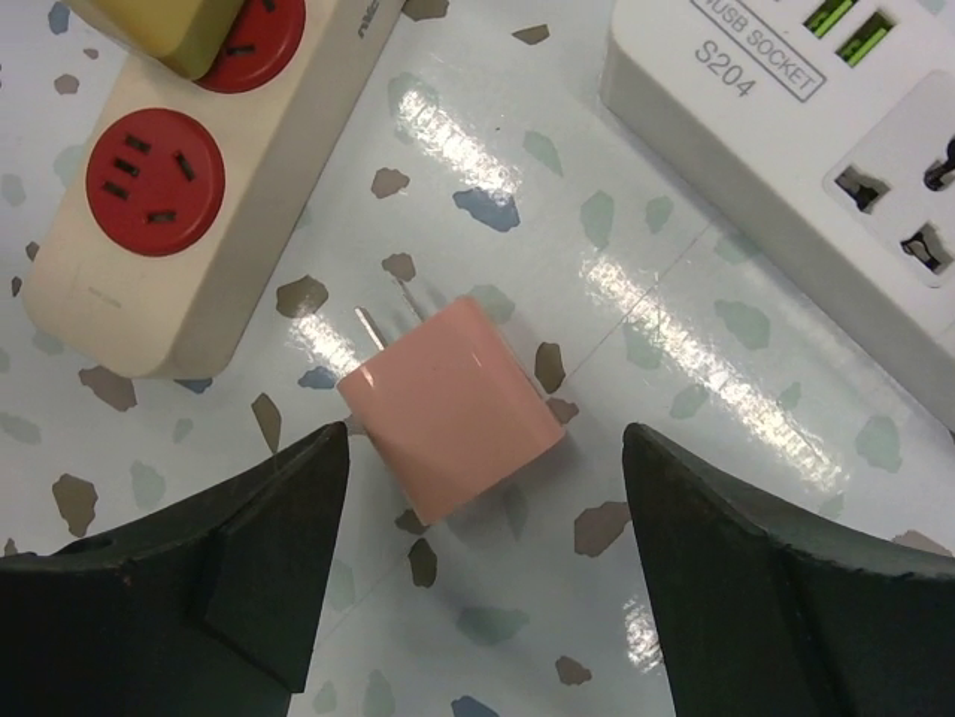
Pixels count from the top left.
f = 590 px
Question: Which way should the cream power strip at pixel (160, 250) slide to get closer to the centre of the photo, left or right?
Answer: right

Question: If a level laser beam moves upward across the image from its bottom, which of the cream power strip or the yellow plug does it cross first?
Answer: the cream power strip

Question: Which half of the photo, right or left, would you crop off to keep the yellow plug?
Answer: right

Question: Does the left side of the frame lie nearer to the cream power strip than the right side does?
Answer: yes

